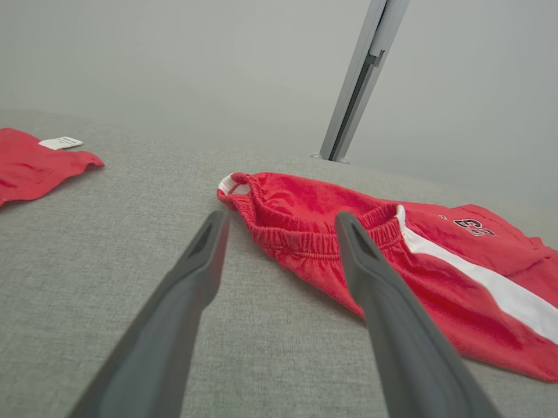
Is the surface at [49, 312] at less than 60 millimetres from the camera?
Answer:
no
What depth would a depth sensor at the camera report for the surface at [79, 373] in mm?
Answer:
139 millimetres
How much more depth does the surface at [234, 48] have than the surface at [35, 386] in mm?
Answer:
428 millimetres
